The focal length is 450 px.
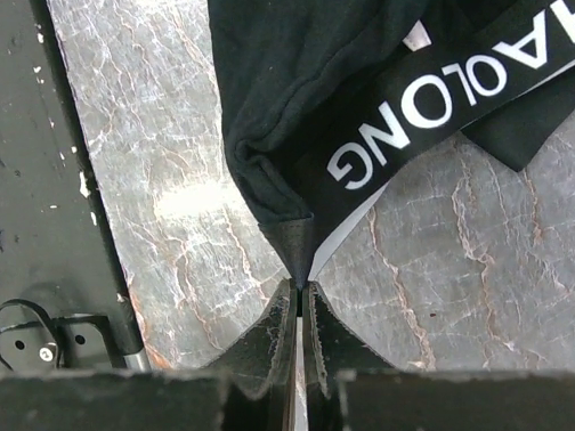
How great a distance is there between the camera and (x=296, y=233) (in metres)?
0.13

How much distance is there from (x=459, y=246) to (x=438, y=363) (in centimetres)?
6.3

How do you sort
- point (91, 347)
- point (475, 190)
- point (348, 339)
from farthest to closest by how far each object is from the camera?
point (91, 347) → point (475, 190) → point (348, 339)

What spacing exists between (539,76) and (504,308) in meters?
0.11

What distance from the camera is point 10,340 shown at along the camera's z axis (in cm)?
26.3

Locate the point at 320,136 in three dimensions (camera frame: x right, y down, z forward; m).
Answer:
(0.012, -0.029, 0.165)

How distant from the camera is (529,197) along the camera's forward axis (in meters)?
0.19

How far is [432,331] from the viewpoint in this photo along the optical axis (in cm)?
21.8

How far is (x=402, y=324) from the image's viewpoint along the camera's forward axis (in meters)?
0.22

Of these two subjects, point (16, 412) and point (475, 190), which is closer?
point (16, 412)

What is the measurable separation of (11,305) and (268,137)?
198 millimetres

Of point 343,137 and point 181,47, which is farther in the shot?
point 181,47

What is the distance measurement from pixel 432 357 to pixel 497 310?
4.0cm

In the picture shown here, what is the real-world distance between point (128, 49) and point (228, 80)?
0.06m

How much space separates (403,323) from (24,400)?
206 mm

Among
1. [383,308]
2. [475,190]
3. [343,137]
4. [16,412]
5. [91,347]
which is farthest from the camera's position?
[91,347]

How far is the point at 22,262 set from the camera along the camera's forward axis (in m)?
0.25

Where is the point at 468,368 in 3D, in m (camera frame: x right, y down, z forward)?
(0.092, 0.078, 0.219)

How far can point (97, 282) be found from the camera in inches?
9.75

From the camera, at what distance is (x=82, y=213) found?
239 millimetres

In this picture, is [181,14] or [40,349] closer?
[181,14]

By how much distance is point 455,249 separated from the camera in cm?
20.6

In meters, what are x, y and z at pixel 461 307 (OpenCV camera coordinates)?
(0.085, 0.045, 0.212)
